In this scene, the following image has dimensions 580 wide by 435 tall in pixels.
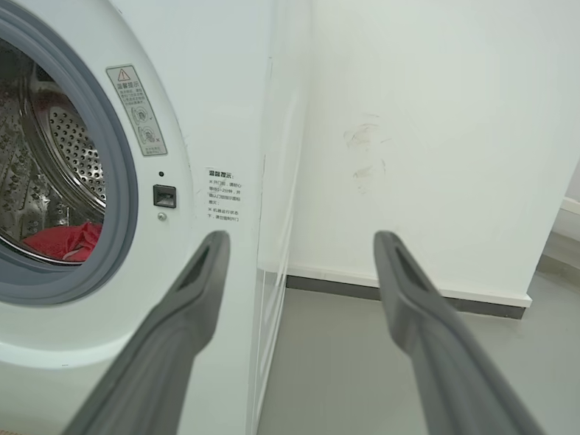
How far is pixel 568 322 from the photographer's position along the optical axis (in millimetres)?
1045

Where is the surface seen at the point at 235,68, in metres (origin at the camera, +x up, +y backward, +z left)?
(0.119, -0.292, 0.043)

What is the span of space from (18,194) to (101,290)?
448mm

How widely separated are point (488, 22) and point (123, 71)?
0.802m

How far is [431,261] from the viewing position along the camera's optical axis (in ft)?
3.288

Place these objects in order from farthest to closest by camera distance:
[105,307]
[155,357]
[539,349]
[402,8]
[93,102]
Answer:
1. [539,349]
2. [402,8]
3. [105,307]
4. [93,102]
5. [155,357]

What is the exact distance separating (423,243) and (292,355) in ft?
1.506

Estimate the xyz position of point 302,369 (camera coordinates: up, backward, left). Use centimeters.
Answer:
(-33.7, -80.2, -2.8)

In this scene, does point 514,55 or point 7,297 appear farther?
point 514,55

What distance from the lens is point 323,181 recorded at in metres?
0.961

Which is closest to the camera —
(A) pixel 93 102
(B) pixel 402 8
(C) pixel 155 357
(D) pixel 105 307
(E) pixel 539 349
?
(C) pixel 155 357

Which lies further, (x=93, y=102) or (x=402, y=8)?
(x=402, y=8)

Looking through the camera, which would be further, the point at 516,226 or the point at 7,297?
the point at 516,226

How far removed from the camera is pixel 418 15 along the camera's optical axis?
0.795 metres

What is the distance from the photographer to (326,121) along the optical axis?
35.65 inches

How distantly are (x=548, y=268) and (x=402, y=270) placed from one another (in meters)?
1.556

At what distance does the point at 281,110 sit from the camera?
378 mm

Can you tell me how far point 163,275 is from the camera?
399mm

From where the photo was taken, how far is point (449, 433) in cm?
6.3

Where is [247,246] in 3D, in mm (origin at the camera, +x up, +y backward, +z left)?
(-28, -354, 41)

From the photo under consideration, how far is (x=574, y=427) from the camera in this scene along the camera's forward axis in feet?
2.321

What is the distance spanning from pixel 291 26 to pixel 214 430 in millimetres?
488

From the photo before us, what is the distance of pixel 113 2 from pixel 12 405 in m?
0.541
